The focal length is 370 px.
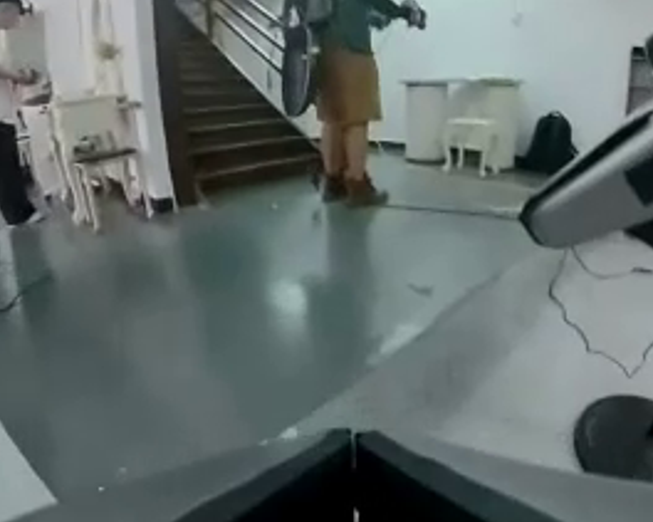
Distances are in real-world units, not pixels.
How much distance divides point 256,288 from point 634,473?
3.973ft

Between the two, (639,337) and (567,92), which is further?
(567,92)

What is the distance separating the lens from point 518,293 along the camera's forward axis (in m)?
1.329

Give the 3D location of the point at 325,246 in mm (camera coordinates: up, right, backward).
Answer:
(62, -6, -1540)

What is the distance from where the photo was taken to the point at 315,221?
1854mm

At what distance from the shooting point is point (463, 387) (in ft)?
3.615

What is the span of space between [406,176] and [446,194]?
0.604 metres

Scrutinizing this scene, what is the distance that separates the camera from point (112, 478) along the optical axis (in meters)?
0.567

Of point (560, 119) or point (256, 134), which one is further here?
point (256, 134)

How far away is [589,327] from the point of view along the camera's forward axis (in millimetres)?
1291

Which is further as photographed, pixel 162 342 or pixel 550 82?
pixel 550 82

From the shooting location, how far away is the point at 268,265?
1.389m

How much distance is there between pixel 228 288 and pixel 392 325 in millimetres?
575

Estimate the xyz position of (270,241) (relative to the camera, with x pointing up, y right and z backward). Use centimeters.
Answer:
(8.7, -24.6, -163.1)

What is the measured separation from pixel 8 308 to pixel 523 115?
3763 millimetres

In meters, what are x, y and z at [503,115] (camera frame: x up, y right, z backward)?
(1.201, 1.439, -2.717)

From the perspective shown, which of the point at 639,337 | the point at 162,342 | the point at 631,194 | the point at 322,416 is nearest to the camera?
the point at 631,194

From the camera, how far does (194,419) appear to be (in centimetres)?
70.3

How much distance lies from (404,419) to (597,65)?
3.123m

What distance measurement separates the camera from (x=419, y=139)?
10.987 ft

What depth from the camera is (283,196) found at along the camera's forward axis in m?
2.356

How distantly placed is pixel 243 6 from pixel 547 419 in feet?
14.976

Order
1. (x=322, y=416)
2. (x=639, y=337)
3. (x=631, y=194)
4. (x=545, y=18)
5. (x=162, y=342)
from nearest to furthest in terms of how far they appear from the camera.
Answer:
(x=631, y=194) < (x=322, y=416) < (x=162, y=342) < (x=639, y=337) < (x=545, y=18)
